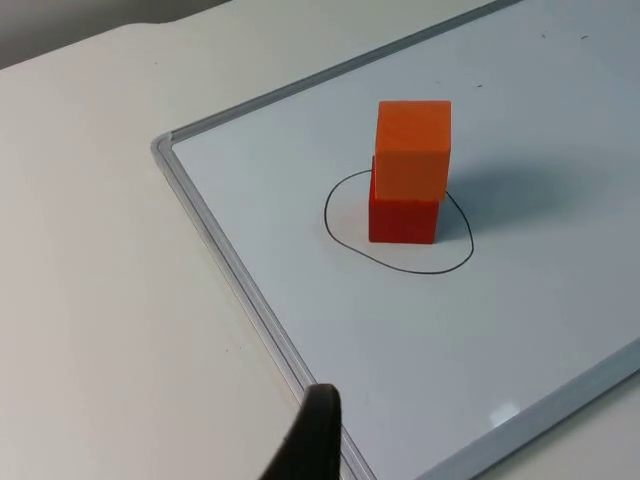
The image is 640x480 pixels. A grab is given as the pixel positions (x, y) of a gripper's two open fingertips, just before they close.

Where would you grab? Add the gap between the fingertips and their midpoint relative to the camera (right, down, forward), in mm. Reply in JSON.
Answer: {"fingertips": [[361, 156], [464, 157]], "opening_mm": 72, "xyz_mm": [63, -67, 436]}

